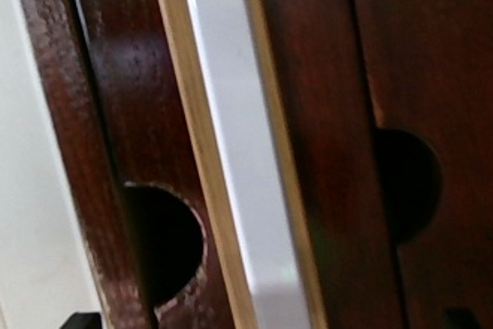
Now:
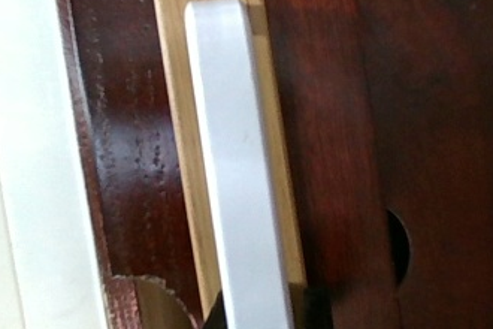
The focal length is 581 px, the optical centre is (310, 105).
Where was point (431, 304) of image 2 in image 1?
[465, 239]
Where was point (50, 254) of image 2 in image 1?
[17, 210]
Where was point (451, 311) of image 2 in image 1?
[488, 246]
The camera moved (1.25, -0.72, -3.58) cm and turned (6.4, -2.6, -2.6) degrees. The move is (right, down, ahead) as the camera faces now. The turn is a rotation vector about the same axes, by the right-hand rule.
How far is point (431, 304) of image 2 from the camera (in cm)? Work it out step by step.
Match in image 1: (465, 239)
Lens distortion: small
Without the rotation = (465, 239) rotated by (-6.4, 2.6, 2.6) degrees = (491, 320)
Disparity in x = 491 − 431 = 60 px
Pixels from centre = 491 − 310 = 181 px
Depth = (focal length × move right − pixels from centre × move ahead) ÷ disparity = (581 × 1.25 − 181 × (-3.58)) ÷ 60 = (726.25 − (-647.98)) ÷ 60 = 1374.23 ÷ 60 = 22.9 cm
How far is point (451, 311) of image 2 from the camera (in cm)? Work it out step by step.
Match in image 1: (488, 246)
Lens distortion: small
Without the rotation = (488, 246) rotated by (-6.4, 2.6, 2.6) degrees = (516, 329)
Disparity in x = 516 − 451 = 65 px
Pixels from centre = 516 − 310 = 206 px
Depth = (focal length × move right − pixels from centre × move ahead) ÷ disparity = (581 × 1.25 − 206 × (-3.58)) ÷ 65 = (726.25 − (-737.48)) ÷ 65 = 1463.73 ÷ 65 = 22.5 cm
